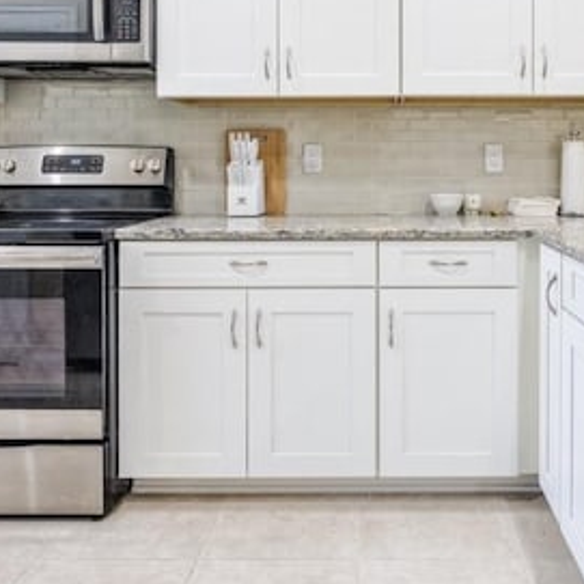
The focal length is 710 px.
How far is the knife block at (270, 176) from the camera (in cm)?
294.3
